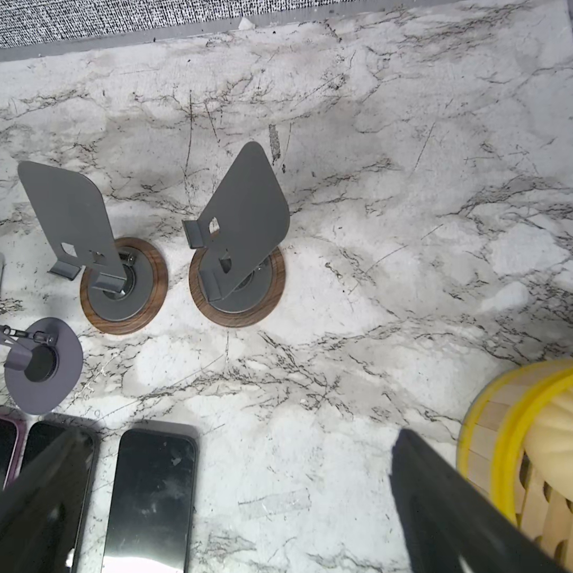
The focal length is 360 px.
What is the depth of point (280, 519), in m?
0.286
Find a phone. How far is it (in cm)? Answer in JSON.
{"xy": [157, 458], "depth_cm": 30.9}
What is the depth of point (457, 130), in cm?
34.7
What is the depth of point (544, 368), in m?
0.250
